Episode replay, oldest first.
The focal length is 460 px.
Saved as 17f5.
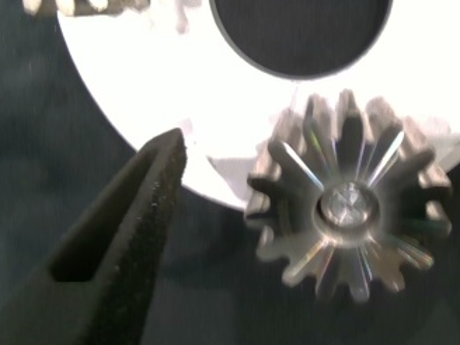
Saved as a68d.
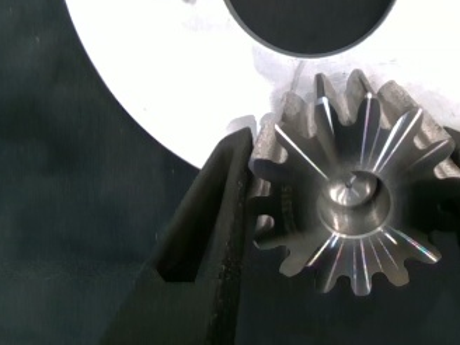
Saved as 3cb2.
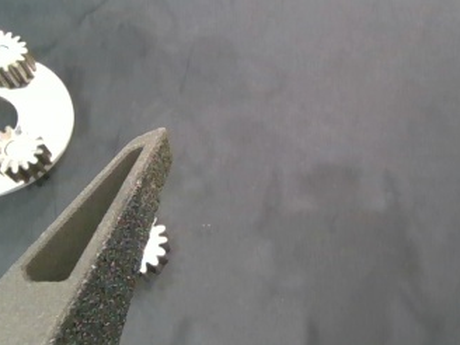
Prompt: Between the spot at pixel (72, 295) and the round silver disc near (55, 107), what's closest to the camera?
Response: spot at pixel (72, 295)

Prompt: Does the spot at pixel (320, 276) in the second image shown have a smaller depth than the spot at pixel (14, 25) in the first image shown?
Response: yes

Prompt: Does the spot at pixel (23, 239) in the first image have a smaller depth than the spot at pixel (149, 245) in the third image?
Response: yes

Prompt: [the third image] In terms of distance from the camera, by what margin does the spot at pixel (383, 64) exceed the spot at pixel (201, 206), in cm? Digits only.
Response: 6.4

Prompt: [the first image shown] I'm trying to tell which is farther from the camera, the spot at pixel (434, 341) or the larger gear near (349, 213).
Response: spot at pixel (434, 341)

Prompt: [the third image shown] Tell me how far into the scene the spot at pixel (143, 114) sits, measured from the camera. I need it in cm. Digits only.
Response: 44.9

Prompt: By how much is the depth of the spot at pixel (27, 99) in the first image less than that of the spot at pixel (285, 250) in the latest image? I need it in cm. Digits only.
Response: 24.6

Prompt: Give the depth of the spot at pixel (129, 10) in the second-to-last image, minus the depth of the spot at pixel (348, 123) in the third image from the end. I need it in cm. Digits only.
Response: 2.6

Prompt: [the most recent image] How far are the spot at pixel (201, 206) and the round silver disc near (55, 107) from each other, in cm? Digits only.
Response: 16.0

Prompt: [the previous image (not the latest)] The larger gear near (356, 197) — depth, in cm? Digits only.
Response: 10.6

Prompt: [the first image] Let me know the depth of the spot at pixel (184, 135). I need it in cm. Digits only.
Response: 14.2

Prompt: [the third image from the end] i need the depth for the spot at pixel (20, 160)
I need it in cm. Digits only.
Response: 16.5

